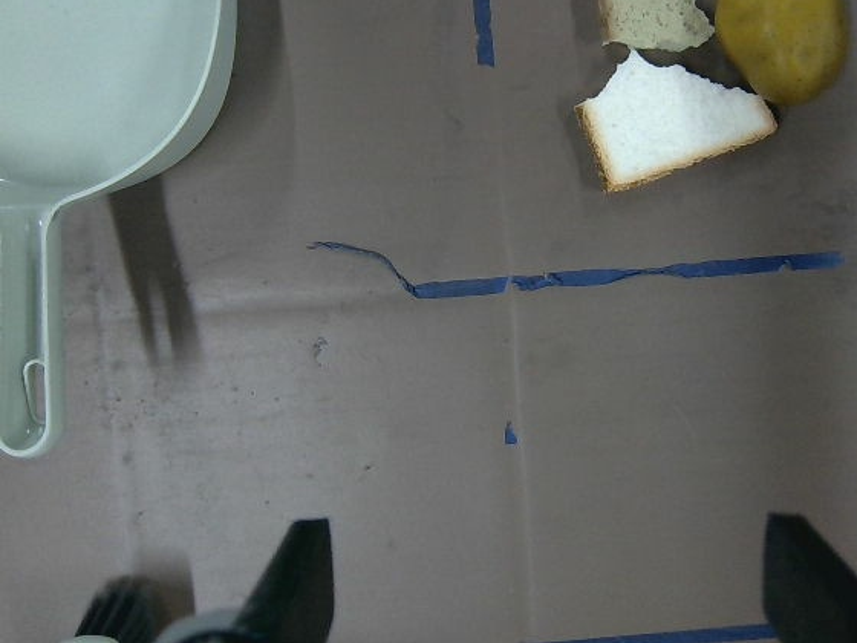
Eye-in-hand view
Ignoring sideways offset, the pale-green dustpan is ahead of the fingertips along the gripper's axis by 287 mm.
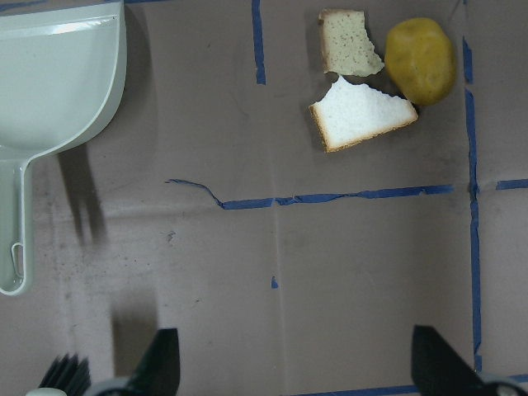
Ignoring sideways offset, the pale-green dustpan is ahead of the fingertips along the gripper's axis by 286 mm.
